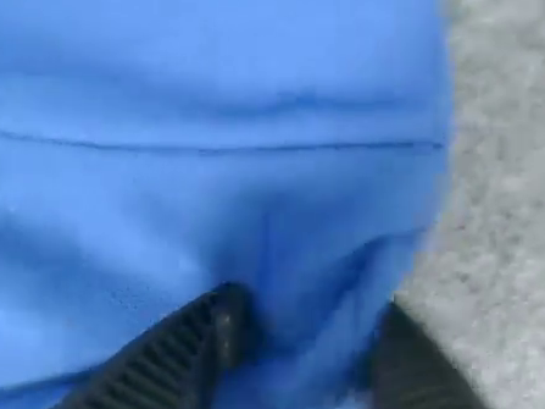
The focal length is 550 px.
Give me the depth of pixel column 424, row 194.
Approximately 11.3 cm
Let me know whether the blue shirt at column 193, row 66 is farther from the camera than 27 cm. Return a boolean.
False
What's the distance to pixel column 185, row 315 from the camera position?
Approximately 11.4 cm
